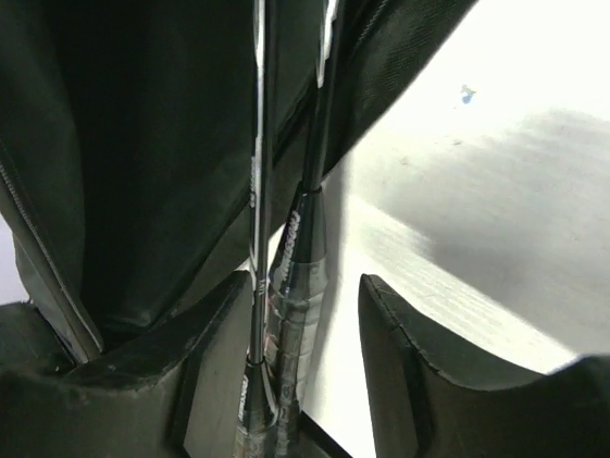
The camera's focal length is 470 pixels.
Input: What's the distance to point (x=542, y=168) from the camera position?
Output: Roughly 116 mm from the viewpoint.
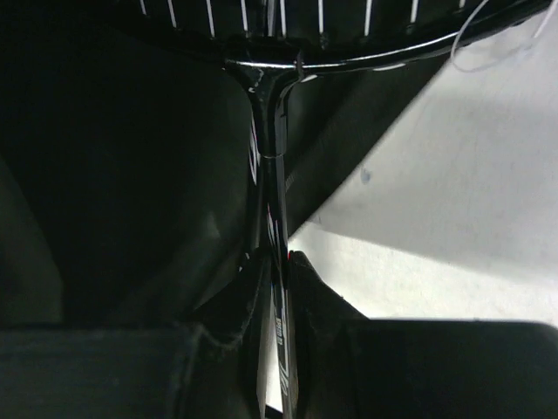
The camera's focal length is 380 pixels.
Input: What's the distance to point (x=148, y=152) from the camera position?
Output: Roughly 173 mm from the viewpoint.
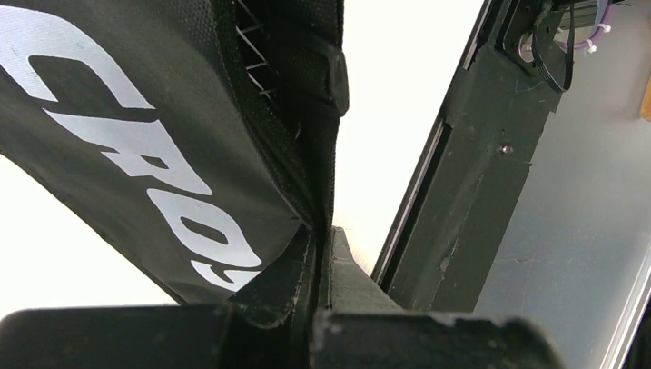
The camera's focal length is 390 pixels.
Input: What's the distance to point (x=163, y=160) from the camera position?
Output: Roughly 152 mm from the viewpoint.
